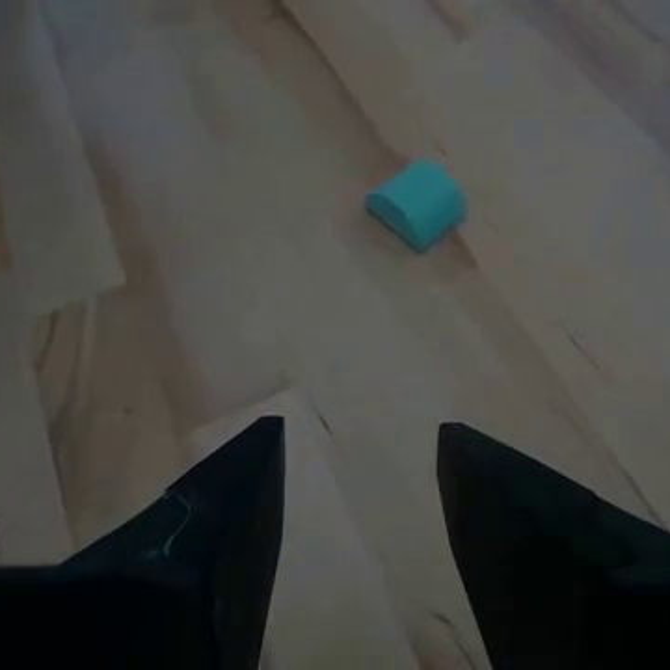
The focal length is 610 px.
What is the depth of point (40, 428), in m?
0.235
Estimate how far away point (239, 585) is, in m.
0.070
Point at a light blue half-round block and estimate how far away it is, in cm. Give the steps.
Location: (417, 201)
Endpoints: (389, 229), (451, 178)
Apparent size = sqrt((451 - 389)**2 + (229 - 178)**2) = 80 px
Real size ~ 3.4 cm
Depth = focal length * real size / apparent size = 610 * 3.4 / 80 = 25.9 cm
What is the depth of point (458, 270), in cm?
25.7
